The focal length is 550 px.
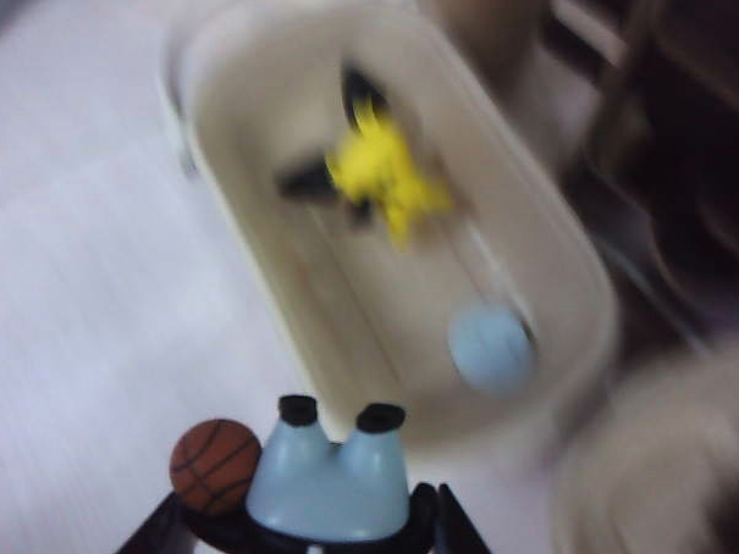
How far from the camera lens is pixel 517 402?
196mm

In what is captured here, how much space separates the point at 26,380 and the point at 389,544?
8.92 inches

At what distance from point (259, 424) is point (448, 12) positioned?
7.30 inches

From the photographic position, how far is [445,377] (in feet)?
0.756

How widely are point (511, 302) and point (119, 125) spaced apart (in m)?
0.218

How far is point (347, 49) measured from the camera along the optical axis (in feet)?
0.822

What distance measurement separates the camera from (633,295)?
232 mm

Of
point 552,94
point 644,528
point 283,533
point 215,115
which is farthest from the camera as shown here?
point 552,94

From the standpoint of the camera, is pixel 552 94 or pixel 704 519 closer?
pixel 704 519

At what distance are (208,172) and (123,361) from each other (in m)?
0.097

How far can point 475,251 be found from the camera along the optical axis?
0.246 metres

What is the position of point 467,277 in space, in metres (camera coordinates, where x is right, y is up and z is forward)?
(0.043, 0.000, 0.243)

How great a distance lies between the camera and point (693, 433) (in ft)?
0.673

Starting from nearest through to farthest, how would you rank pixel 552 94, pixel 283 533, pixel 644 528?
pixel 283 533 → pixel 644 528 → pixel 552 94

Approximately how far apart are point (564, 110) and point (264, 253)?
160mm

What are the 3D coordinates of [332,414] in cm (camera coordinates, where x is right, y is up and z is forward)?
(-1.2, -4.7, 18.9)

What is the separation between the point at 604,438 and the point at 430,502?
10.2 cm

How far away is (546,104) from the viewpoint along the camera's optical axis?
0.884 ft

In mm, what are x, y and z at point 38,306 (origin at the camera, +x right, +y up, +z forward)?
(-155, -14, 262)

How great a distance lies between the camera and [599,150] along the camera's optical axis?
0.196 m

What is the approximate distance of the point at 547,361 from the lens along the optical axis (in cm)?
20.4

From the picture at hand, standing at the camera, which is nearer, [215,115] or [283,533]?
[283,533]

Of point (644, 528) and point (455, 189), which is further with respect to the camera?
point (455, 189)
